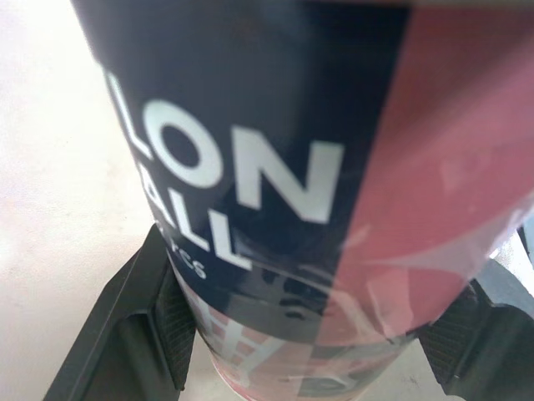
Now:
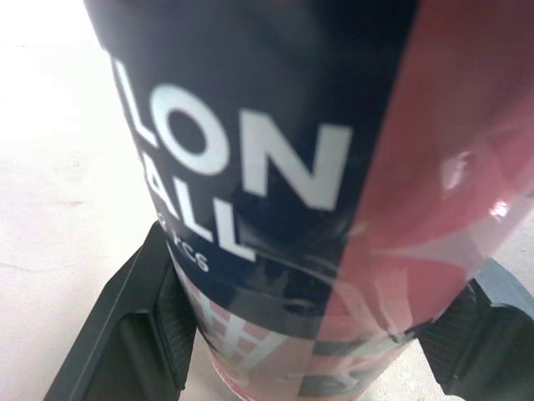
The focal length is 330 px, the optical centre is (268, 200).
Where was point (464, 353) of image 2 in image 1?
on the gripper
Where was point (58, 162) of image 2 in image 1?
out of view
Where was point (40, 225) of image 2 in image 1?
out of view
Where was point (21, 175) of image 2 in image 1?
out of view
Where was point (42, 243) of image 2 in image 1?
out of view
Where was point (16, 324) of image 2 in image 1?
out of view
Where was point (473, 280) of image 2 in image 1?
on the gripper
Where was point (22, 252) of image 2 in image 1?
out of view
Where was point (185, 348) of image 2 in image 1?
on the gripper
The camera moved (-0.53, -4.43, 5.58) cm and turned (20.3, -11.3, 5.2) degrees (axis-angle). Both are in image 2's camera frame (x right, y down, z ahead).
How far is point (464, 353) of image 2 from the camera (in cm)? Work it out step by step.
Same point in image 1: it moves with the camera, so can't triangulate
Depth by eye ≈ 6.4 cm
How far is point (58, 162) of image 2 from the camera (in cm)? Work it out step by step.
Same point in image 1: out of view, so can't triangulate
Depth by eye ≈ 15.6 cm
